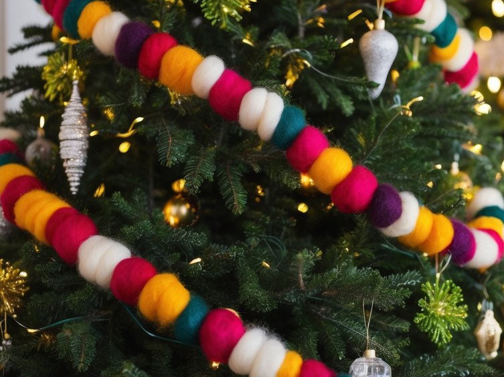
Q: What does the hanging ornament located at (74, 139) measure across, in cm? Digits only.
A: 2.0
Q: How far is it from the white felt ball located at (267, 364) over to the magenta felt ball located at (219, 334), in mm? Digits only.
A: 35
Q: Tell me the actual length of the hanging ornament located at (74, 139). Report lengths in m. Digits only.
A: 0.081
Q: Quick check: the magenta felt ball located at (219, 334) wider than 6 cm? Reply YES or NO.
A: NO.
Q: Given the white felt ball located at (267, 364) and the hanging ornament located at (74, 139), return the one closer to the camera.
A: white felt ball
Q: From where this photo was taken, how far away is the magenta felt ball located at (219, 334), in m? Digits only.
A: 0.764
